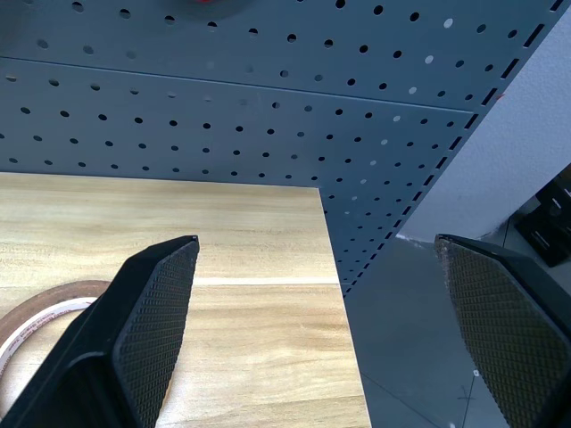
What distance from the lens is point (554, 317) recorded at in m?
0.062

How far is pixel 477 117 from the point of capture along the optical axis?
296 mm

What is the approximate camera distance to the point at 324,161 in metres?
0.315

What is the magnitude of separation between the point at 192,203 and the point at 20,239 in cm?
12.3

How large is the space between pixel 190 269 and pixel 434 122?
0.265 meters

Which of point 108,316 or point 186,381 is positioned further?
point 186,381

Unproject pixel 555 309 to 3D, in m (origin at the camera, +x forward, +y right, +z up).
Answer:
(0.063, 0.050, -0.018)

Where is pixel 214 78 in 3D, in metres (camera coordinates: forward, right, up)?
(0.235, -0.045, 0.090)

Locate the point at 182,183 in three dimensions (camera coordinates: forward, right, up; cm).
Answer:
(31.0, -8.7, 2.7)

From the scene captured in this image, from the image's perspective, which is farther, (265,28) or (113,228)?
(113,228)

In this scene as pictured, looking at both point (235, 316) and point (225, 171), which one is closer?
point (235, 316)

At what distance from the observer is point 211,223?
289mm

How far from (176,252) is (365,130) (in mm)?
238

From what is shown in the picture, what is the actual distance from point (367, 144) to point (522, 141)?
0.580 metres

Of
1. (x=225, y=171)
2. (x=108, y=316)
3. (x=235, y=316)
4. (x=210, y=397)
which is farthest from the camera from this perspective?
(x=225, y=171)

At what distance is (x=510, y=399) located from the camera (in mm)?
72

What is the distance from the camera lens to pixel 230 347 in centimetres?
22.3

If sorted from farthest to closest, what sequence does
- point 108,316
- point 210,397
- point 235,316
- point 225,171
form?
point 225,171, point 235,316, point 210,397, point 108,316

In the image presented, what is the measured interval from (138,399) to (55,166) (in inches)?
10.77

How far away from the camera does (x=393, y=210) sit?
1.323 ft

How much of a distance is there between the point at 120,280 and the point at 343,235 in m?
0.384

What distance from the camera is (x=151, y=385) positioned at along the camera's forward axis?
0.068 meters

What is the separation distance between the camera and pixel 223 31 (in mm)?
209
